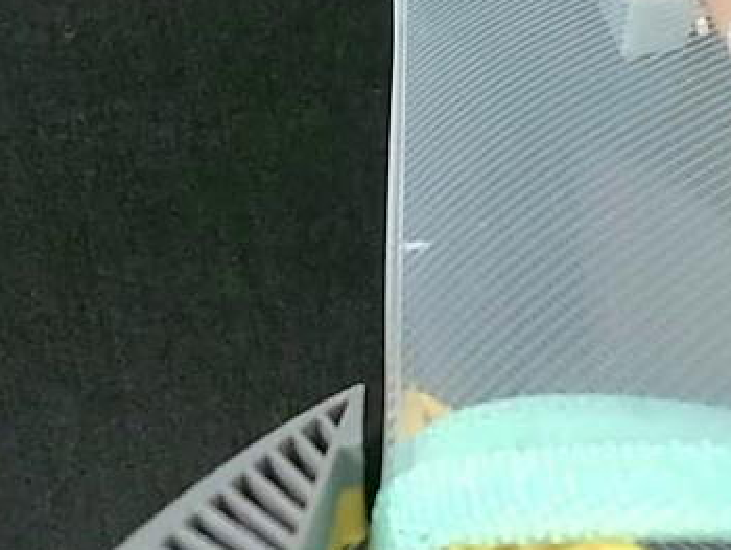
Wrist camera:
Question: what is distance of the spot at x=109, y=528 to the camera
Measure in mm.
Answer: 285mm

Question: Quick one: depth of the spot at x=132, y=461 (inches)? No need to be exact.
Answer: 11in

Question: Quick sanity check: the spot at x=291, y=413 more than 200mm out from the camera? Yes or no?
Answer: yes

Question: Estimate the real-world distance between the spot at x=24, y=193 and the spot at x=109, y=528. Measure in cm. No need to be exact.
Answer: 10cm

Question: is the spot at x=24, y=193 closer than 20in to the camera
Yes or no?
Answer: yes

